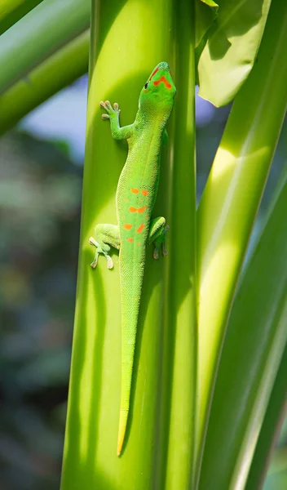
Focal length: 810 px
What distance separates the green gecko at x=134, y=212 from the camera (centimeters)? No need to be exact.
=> 44 centimeters, roughly.
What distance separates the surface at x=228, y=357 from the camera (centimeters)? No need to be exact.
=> 42 centimeters, roughly.
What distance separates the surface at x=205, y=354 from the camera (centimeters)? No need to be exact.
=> 39 centimeters, roughly.
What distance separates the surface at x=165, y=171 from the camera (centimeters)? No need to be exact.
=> 39 centimeters, roughly.
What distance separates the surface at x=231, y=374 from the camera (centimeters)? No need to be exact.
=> 41 centimeters, roughly.
